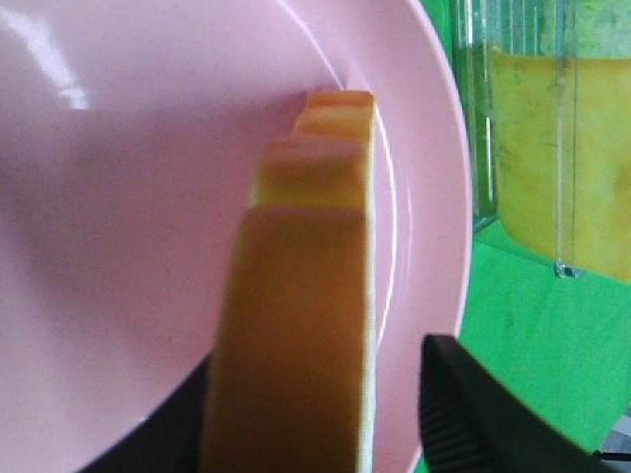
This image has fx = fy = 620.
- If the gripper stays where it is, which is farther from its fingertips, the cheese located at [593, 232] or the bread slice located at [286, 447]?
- The cheese
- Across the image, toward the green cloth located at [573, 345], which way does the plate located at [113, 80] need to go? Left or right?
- Right
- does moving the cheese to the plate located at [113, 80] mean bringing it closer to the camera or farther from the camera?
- Closer
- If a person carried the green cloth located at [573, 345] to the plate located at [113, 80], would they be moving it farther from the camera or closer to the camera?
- Closer
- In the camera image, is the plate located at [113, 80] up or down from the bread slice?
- Up
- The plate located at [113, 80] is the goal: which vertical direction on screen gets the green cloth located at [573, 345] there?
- Up
